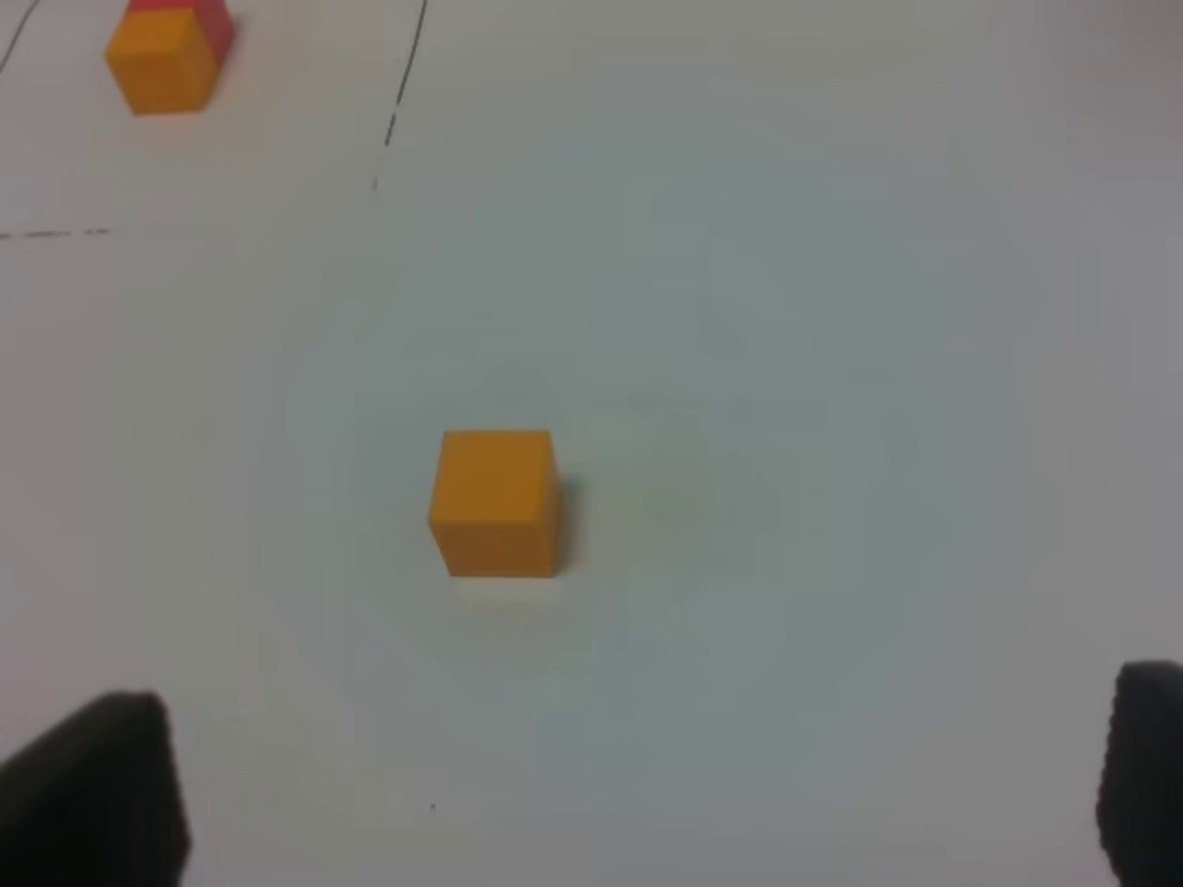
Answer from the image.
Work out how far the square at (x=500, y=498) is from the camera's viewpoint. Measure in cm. 39.3 cm.
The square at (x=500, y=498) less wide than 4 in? Yes.
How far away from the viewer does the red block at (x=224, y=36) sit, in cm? 66.1 cm.
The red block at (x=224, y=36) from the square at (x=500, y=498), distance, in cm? 41.5 cm.
